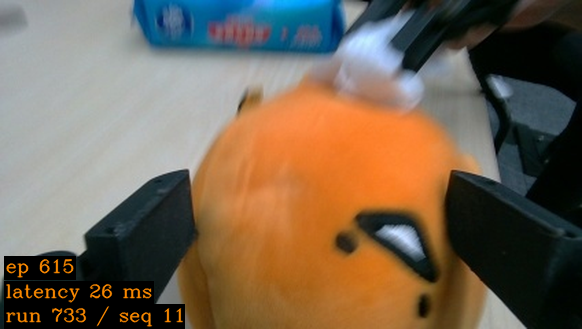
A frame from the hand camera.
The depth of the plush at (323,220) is 9.5 cm.
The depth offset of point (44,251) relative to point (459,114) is -11.1 cm.
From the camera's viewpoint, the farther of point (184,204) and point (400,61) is point (400,61).
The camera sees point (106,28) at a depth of 33.3 cm.
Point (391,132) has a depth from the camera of 10.3 cm.
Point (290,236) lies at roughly 9.4 cm from the camera.
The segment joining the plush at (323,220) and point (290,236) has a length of 1.2 cm.
